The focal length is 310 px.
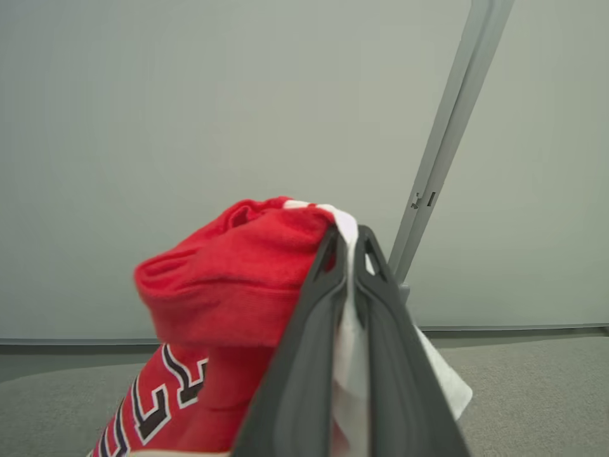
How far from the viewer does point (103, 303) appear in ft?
1.840

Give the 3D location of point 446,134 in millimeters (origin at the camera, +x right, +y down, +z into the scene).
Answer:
(235, -157, 488)

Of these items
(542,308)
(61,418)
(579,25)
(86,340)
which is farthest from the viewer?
(542,308)

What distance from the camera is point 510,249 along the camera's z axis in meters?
0.643

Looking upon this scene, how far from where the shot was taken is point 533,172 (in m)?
0.543

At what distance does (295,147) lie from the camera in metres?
0.448

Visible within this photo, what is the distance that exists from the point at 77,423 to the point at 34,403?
0.167 feet

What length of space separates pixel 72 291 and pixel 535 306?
1.020 metres

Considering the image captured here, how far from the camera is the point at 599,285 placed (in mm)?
738

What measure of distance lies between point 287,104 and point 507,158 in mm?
410

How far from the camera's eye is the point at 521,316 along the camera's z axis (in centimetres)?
77.6

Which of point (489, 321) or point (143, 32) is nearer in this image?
point (143, 32)

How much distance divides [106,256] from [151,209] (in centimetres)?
11.8

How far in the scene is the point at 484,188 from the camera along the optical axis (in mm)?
556

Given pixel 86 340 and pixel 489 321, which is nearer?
pixel 86 340

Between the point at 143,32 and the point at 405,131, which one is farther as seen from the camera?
the point at 405,131

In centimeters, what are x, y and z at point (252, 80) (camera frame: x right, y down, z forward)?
(-6.3, -18.0, 37.9)

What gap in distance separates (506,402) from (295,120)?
447mm

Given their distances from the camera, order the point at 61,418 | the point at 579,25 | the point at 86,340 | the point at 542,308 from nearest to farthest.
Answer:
the point at 61,418, the point at 579,25, the point at 86,340, the point at 542,308

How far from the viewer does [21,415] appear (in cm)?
28.6

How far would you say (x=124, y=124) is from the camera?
1.304 ft

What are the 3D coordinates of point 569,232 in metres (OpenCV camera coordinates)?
(0.598, 0.011, 0.628)

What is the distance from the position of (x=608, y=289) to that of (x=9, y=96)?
128.6 centimetres
